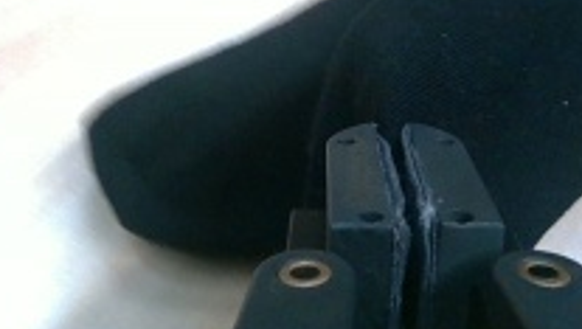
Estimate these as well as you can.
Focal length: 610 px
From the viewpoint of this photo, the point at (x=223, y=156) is twenty-one centimetres away.
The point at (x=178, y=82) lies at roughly twenty-three centimetres from the camera.
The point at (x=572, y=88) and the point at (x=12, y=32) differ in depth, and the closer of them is the point at (x=572, y=88).
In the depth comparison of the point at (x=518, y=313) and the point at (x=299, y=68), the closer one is the point at (x=518, y=313).
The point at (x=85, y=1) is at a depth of twenty-four centimetres.
